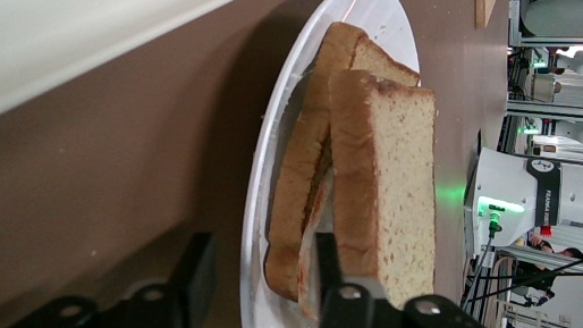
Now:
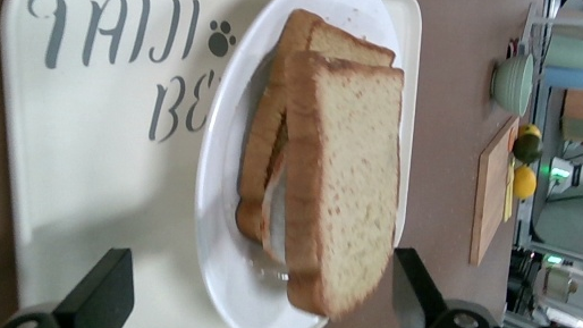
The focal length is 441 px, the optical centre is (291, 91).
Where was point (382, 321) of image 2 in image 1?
hidden
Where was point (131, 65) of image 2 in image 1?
out of view
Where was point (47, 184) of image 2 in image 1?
out of view
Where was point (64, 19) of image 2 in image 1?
out of view
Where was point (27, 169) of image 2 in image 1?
out of view
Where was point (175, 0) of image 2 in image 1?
out of view
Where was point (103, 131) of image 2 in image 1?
out of view
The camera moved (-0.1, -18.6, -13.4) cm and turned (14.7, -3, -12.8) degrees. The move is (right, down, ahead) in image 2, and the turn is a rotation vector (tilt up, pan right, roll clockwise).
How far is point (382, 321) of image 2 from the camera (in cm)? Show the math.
In image 1: hidden, so can't triangulate
Depth by eye ≈ 49.9 cm
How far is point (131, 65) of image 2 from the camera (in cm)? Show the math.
In image 1: out of view, so can't triangulate
Depth by eye ≈ 19.6 cm
